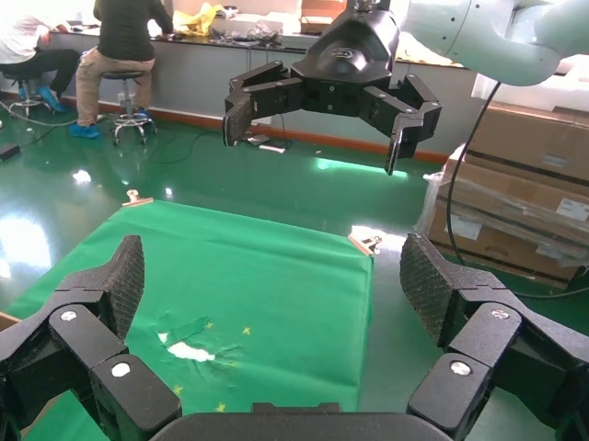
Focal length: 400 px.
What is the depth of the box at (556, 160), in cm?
149.2
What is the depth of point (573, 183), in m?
1.547
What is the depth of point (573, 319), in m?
1.687
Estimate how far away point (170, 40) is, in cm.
330.5
